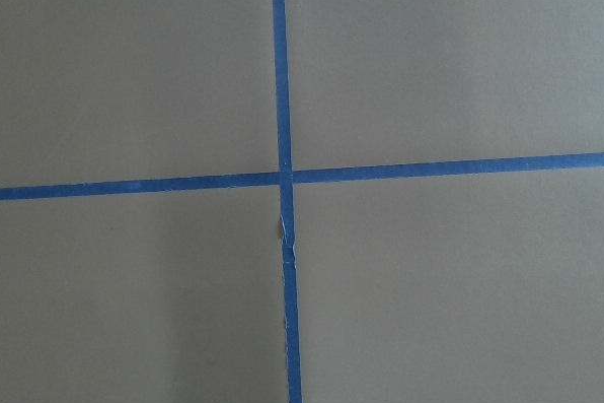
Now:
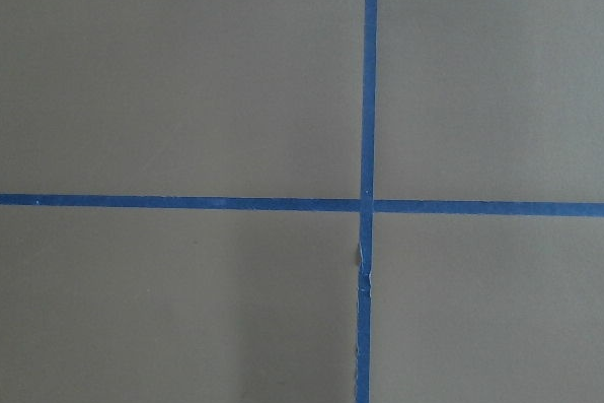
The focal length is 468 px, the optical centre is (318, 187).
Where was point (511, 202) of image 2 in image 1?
[427, 163]
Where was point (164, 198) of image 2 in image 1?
[75, 185]
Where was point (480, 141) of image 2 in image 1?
[394, 105]
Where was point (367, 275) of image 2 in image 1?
[291, 247]
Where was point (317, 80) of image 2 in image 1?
[227, 52]
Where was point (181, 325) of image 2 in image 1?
[104, 315]
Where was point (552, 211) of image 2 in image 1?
[467, 169]
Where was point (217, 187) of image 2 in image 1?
[130, 170]
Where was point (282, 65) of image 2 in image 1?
[189, 38]
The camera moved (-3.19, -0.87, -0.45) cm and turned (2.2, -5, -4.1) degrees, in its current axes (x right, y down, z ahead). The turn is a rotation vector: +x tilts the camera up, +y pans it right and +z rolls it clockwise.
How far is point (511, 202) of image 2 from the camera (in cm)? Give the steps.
Same point in image 1: (427, 163)
Lens distortion: small
Without the rotation = (427, 163) rotated by (-2.2, 5, 4.1) degrees = (472, 190)
Disparity in x = 472 - 511 = -39 px
Pixels from centre = 472 - 318 = 154 px
Depth = (focal length * move right - pixels from centre * move ahead) / disparity = (468 * (-3.19) - 154 * (-0.45)) / (-39) = (-1492.92 - (-69.3)) / (-39) = -1423.62 / (-39) = 36.5 cm
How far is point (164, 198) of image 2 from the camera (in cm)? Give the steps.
Same point in image 1: (75, 185)
Lens distortion: small
Without the rotation = (75, 185) rotated by (-2.2, 5, 4.1) degrees = (125, 187)
Disparity in x = 125 - 164 = -39 px
Pixels from centre = 125 - 318 = -193 px
Depth = (focal length * move right - pixels from centre * move ahead) / disparity = (468 * (-3.19) - (-193) * (-0.45)) / (-39) = (-1492.92 - 86.85) / (-39) = -1579.77 / (-39) = 40.5 cm
